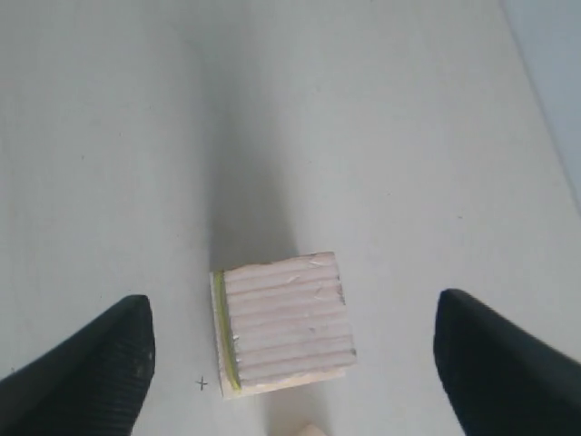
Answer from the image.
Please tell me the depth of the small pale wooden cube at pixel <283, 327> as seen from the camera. About 7.3 in.
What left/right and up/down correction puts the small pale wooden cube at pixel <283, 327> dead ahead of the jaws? Left 0.1 in, then down 1.6 in.
